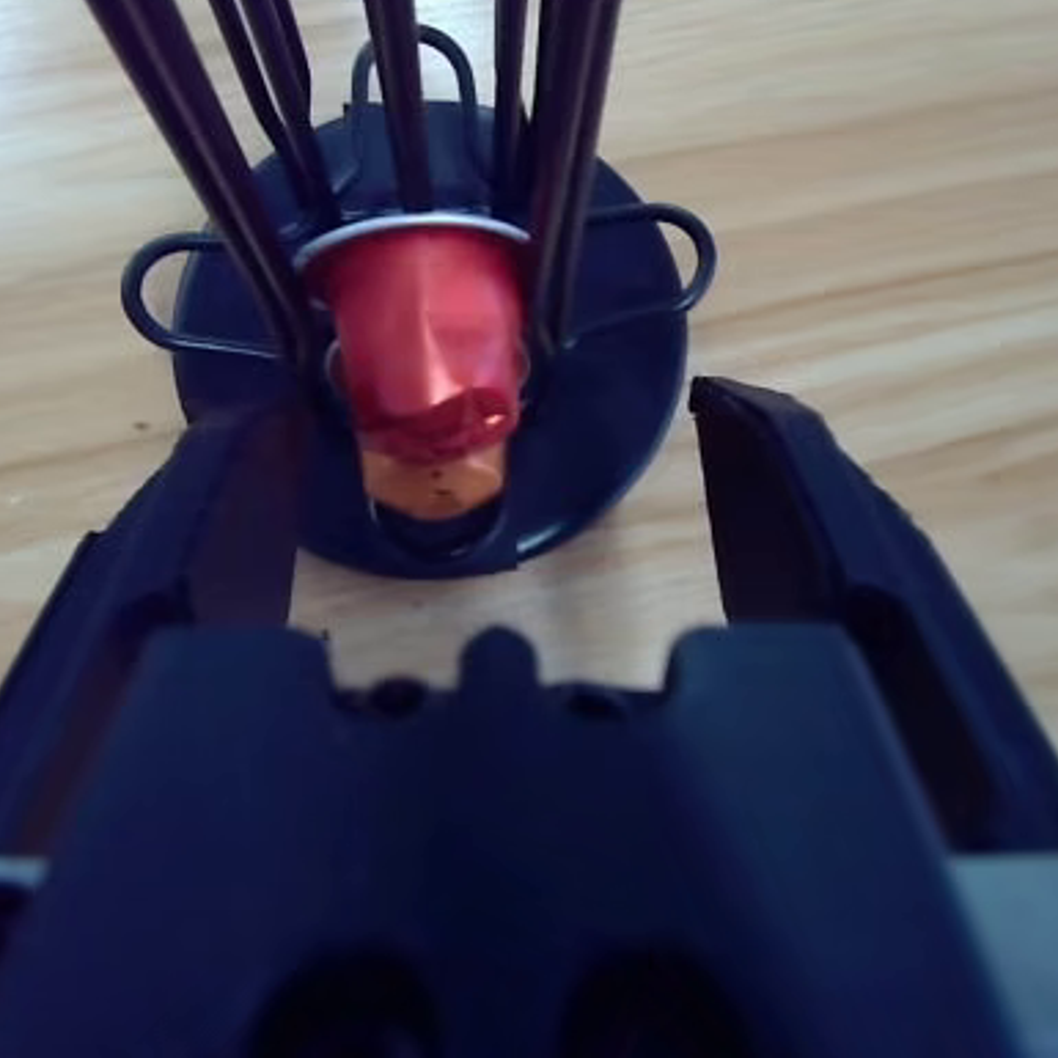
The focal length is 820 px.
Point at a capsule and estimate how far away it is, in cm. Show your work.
Pixel: (421, 366)
Edges: (413, 215), (413, 460)
Size in the image = 460 - 215 = 245 px
True size: about 3.5 cm
Depth = focal length * true size / size in the image = 820 * 3.5 / 245 = 11.7 cm
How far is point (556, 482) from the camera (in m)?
0.166
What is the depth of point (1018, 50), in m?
0.210
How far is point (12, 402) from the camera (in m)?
0.177
